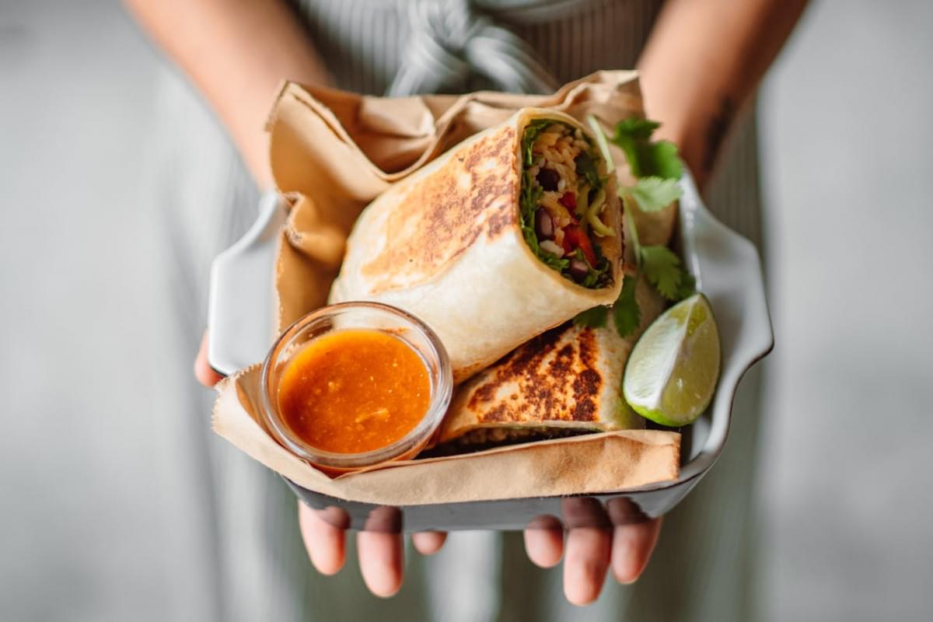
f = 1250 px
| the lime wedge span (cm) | 5 |
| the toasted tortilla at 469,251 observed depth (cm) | 47 |
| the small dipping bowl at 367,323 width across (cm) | 7 |
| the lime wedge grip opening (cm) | 3 |
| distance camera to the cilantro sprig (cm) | 51 |
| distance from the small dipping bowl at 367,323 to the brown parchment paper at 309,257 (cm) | 5 |
